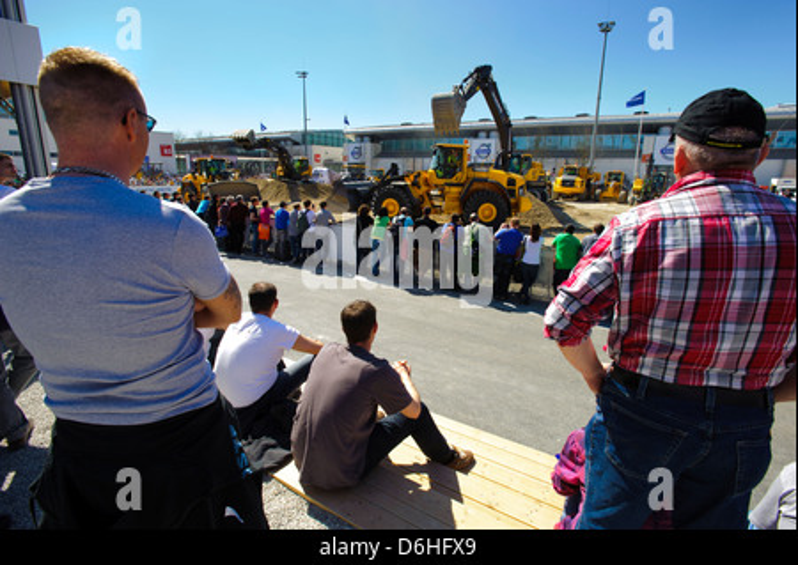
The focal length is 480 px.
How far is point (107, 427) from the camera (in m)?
1.09
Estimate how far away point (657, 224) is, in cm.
109.5
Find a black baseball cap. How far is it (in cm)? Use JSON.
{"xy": [722, 117], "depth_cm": 108.3}
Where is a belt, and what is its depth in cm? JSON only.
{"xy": [690, 390], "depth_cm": 110.2}
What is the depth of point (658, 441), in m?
1.11
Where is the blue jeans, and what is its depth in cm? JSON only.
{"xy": [674, 457], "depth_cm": 110.2}
